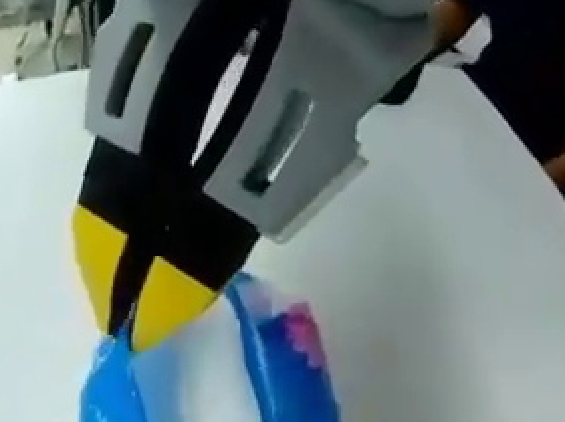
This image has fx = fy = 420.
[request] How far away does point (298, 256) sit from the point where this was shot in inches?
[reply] 9.6
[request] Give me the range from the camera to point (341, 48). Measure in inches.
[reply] 3.3
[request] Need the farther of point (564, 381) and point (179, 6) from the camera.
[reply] point (564, 381)
